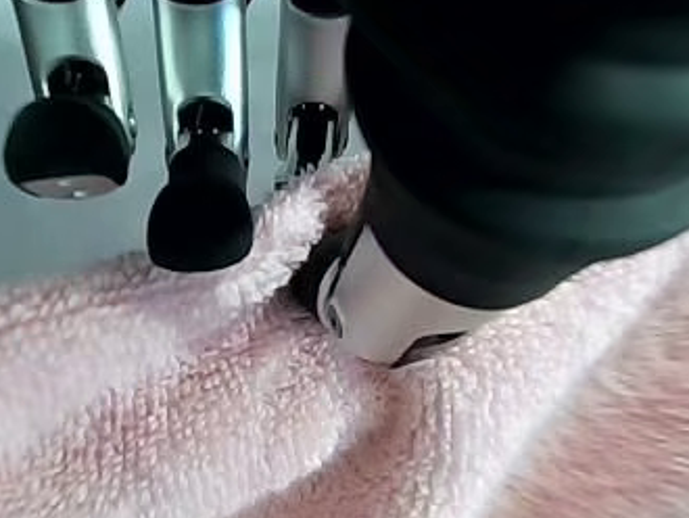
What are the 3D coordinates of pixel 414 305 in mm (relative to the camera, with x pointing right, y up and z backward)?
(10, -7, -92)

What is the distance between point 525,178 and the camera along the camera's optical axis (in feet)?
0.219

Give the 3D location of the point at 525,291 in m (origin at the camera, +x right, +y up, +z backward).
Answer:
(0.024, -0.004, -0.088)

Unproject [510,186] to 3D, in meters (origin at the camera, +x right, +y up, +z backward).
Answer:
(0.017, 0.007, -0.068)

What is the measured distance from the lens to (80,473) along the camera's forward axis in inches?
4.20

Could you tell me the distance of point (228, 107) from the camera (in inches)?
5.22

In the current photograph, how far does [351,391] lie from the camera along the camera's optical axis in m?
0.109

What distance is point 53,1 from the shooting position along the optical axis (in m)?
0.117

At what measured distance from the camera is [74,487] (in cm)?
10.7

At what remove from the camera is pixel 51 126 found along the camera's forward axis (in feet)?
0.388

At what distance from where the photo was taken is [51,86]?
12.3 cm

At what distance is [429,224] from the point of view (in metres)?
0.078
